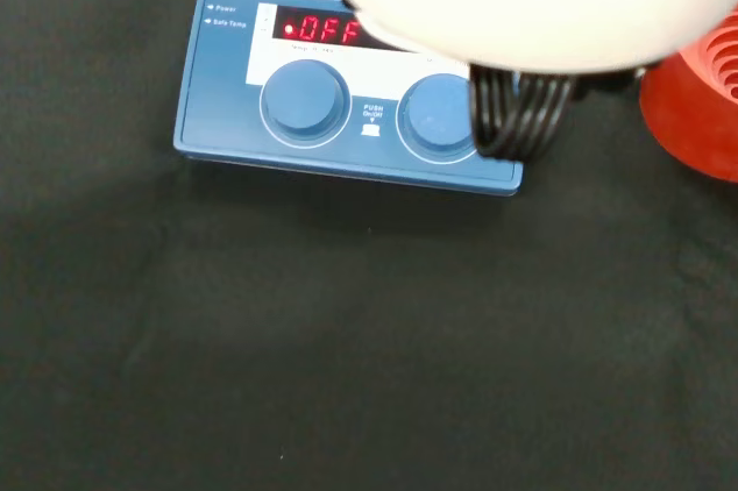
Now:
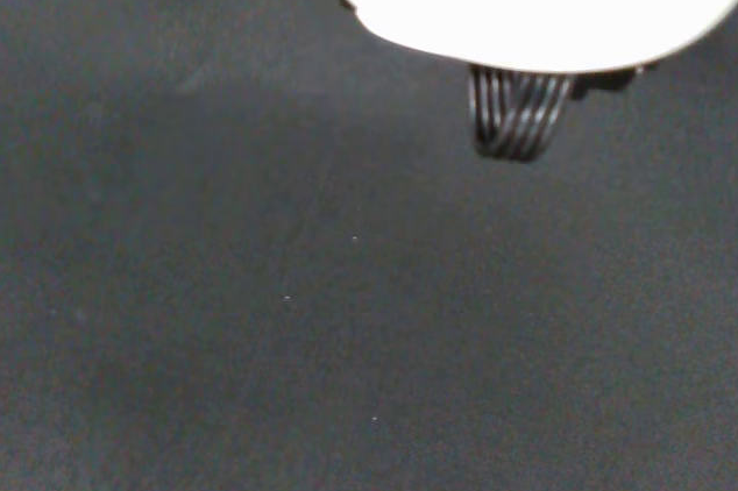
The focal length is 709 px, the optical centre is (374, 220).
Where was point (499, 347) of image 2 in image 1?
out of view
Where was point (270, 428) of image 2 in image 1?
out of view
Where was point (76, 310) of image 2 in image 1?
out of view
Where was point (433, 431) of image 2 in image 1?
out of view
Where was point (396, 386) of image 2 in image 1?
out of view
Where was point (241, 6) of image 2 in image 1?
[176, 292]
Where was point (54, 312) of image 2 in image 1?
out of view
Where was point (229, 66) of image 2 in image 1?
[172, 343]
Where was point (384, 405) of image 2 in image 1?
out of view
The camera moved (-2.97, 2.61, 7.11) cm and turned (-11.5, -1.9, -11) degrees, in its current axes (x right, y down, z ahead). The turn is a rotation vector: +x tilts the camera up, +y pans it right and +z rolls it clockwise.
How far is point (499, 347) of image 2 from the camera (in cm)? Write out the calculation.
Same point in image 1: out of view, so can't triangulate
Depth by eye ≈ 20.9 cm
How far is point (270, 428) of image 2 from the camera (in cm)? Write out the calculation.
Same point in image 1: out of view, so can't triangulate
Depth by eye ≈ 20.1 cm
